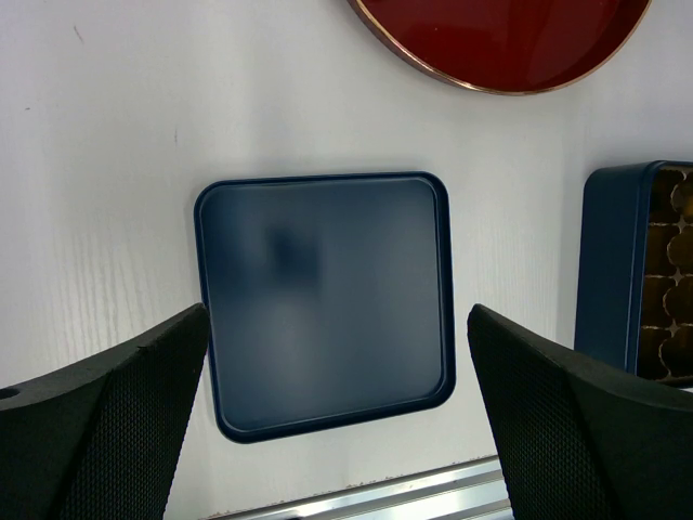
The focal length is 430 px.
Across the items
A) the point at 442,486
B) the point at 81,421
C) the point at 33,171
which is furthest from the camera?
the point at 442,486

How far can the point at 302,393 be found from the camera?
12.28 inches

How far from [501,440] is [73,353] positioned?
26.6 cm

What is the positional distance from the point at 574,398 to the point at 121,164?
0.278 m

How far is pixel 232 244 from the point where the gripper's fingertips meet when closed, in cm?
16.2

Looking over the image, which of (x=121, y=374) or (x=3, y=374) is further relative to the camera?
(x=3, y=374)

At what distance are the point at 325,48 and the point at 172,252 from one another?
0.176 metres

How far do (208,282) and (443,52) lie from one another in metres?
0.239

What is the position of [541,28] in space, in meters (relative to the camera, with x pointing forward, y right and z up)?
(0.337, 0.156, 0.187)

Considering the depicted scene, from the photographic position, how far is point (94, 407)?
81mm

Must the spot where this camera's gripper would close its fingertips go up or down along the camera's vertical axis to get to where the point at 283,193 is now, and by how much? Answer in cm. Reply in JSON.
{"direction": "up", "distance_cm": 6.6}

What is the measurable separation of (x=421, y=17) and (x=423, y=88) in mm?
50

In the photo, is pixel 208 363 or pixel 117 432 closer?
pixel 117 432

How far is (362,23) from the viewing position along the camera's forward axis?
0.988 ft

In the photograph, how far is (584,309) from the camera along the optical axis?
1.206 ft

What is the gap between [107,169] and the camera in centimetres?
26.6

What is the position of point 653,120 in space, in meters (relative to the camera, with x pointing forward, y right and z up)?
(0.380, 0.276, 0.128)

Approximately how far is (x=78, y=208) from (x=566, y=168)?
0.371m

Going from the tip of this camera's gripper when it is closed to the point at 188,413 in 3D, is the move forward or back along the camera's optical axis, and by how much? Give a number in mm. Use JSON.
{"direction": "back", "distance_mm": 19}

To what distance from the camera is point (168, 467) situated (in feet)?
0.376

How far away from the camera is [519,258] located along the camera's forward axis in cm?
35.4

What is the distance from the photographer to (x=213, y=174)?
0.930 ft

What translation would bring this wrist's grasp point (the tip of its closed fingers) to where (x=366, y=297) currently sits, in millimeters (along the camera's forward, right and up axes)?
(169, 18, -8)

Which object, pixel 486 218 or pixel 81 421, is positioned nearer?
pixel 81 421

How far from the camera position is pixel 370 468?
13.15 inches

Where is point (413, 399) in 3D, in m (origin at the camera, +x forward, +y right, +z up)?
(0.337, 0.052, -0.109)

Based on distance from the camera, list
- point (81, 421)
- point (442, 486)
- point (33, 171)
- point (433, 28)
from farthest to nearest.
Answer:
1. point (442, 486)
2. point (433, 28)
3. point (33, 171)
4. point (81, 421)
